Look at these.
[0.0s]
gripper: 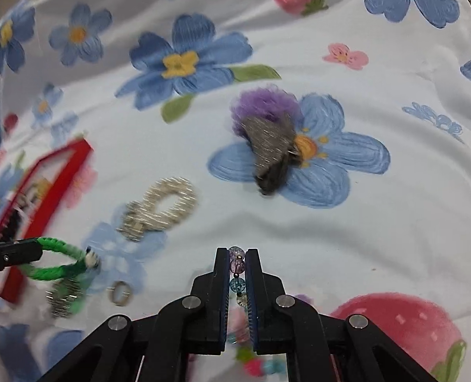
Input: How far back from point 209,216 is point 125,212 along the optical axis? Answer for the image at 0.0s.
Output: 1.3 in
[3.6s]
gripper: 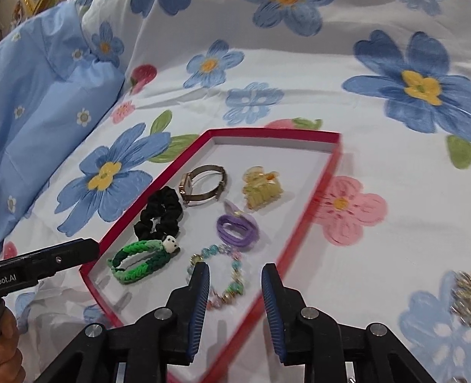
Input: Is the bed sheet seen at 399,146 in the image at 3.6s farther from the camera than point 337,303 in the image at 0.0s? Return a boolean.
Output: true
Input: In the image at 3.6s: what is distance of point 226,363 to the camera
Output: 5.1 in
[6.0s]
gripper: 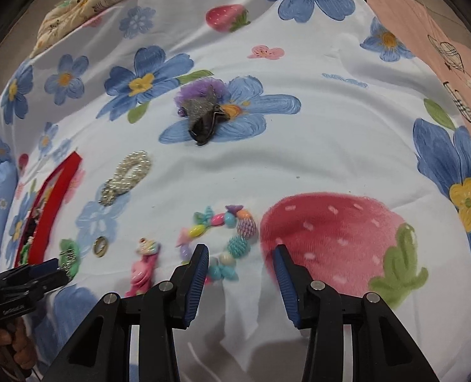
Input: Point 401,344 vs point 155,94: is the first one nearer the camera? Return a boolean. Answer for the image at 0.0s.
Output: true
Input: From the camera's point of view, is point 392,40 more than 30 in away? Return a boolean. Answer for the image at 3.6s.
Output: false
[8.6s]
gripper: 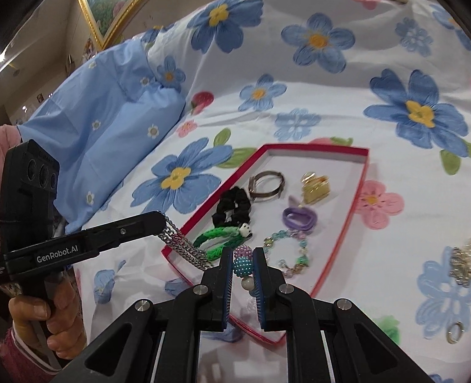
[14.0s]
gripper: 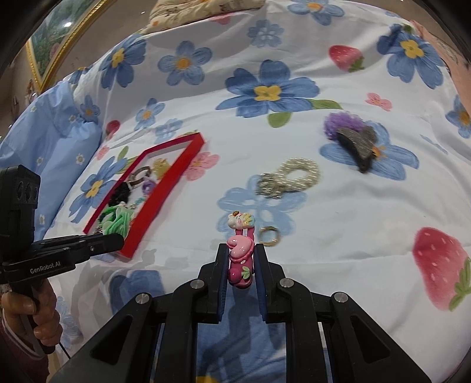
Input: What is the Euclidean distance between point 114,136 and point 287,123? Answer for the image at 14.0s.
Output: 27.4 in
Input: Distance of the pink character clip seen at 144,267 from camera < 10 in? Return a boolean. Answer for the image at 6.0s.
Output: true
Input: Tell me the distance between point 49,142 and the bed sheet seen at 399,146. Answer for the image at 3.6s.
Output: 29.4 in
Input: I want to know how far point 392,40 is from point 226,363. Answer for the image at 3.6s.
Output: 20.6 in
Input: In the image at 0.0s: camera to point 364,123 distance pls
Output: 9.3 in
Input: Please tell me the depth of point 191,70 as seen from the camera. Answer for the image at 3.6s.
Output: 19.2 in
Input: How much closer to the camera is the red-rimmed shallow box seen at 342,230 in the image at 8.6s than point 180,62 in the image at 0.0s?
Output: 10.1 in
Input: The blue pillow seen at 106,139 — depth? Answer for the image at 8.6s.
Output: 21.9 in
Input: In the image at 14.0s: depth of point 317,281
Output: 5.5 in
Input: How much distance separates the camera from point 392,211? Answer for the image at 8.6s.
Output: 7.0 in
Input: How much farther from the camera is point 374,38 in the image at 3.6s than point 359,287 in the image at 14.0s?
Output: 7.3 in
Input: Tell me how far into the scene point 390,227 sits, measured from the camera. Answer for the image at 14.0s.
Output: 5.7 in
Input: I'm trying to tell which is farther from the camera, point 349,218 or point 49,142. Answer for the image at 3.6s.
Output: point 49,142
